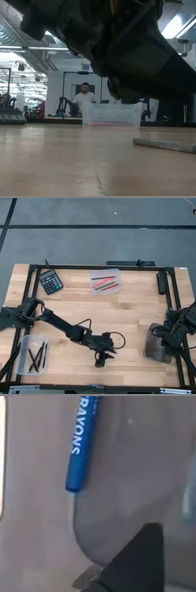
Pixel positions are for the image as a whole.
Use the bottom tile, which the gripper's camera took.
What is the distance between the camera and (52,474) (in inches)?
8.68

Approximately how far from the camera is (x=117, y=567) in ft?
0.253

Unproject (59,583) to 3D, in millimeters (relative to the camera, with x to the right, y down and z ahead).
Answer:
(-19, 47, 232)

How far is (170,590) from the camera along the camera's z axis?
7.98 inches

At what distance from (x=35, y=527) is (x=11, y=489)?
24 millimetres

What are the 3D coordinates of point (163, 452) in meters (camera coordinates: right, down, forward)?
(0.031, -0.019, 0.191)

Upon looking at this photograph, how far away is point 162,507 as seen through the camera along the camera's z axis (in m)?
0.197

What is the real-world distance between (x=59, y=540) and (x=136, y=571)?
15.4 cm

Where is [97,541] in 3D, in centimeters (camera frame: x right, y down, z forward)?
(0.1, 2.4, 21.6)

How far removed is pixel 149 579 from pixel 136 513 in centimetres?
13.0

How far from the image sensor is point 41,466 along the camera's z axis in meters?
0.223

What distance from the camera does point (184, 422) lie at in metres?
0.184

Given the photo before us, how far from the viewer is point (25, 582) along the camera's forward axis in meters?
0.243

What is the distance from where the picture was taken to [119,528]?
0.685 ft

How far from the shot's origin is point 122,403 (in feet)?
0.641
